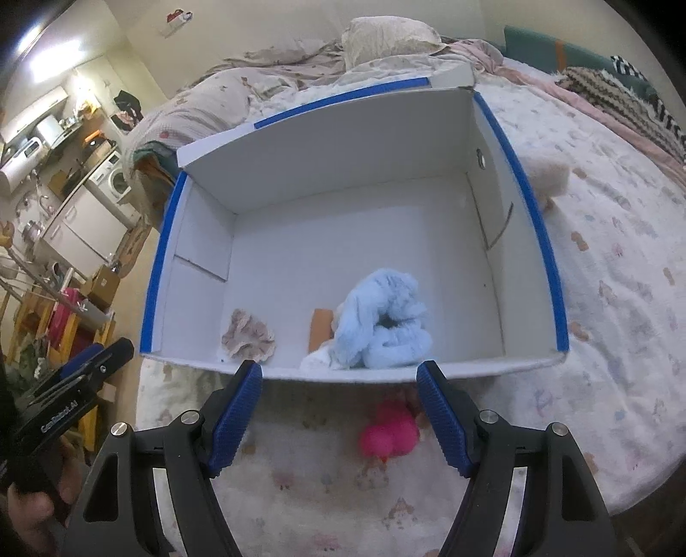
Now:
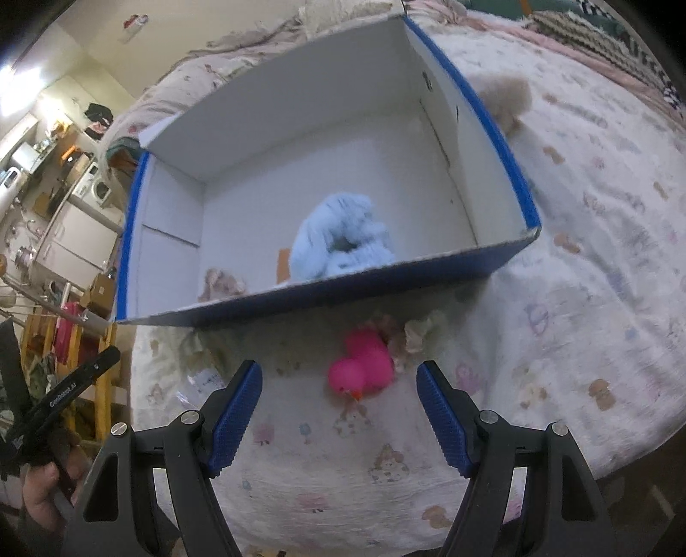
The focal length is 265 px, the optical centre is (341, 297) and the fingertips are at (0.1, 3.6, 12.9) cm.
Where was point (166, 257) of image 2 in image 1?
[194, 290]
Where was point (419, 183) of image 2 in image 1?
[458, 262]
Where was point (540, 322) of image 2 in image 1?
[545, 405]
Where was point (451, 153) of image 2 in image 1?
[491, 235]
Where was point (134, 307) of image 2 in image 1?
[159, 340]
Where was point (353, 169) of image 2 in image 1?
[396, 236]
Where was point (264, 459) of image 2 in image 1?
[282, 501]
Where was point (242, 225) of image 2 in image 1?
[275, 271]
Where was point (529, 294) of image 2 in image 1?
[539, 381]
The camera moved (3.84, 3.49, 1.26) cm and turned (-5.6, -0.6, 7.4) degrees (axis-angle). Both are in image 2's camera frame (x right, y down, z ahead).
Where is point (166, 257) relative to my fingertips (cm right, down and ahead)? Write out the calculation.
Same point in image 1: (194, 290)
Lens distortion: too large to triangulate
Depth ≈ 26.2 cm
Right of the camera ≈ -20.8 cm
Down from the camera ≈ -4.7 cm
Offset = (right, down, depth) − fingertips = (-20.8, -4.7, 26.2) − (0.1, 3.6, 12.9) = (-20.9, -8.3, 13.3) cm
If I closed now, would that point be between the fingertips? no
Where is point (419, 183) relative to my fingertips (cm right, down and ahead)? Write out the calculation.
Same point in image 1: (458, 262)
Lens distortion: too large to triangulate
Depth ≈ 22.8 cm
Right of the camera ≈ 7.5 cm
Down from the camera ≈ -10.9 cm
Offset = (right, down, depth) − fingertips = (7.5, -10.9, 22.8) − (0.1, 3.6, 12.9) = (7.4, -14.5, 9.9) cm
If I closed now, would that point be between the fingertips? no
